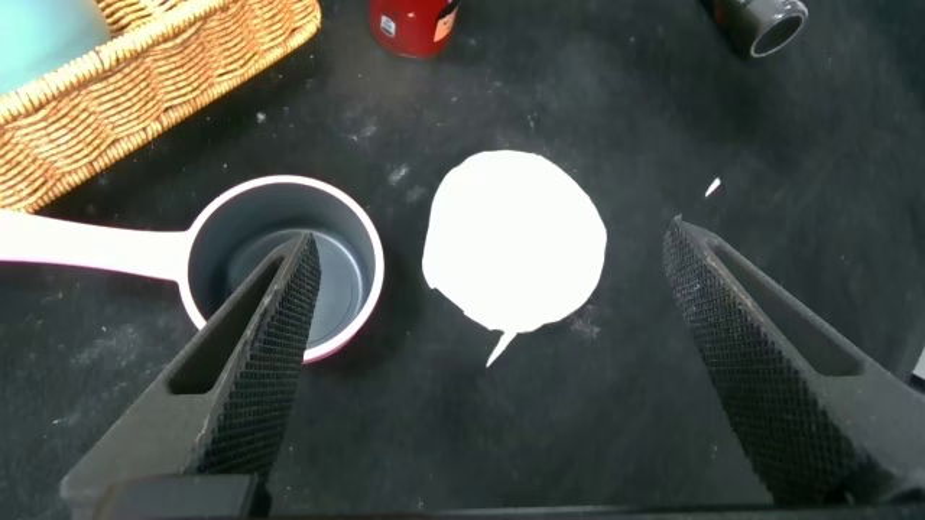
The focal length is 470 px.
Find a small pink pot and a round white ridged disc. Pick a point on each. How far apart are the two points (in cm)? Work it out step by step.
Small pink pot: at (341, 278), depth ≈ 26.4 cm
Round white ridged disc: at (515, 240), depth ≈ 26.0 cm
Difference across the image ≈ 10.0 cm
Depth difference = 26.4 - 26.0 = 0.4 cm
Distance = √(difference across the image² + depth difference²) = √(10.0² + 0.4²) = 10.0 cm
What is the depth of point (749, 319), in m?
0.087
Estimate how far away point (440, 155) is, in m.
0.304
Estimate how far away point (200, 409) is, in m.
0.067
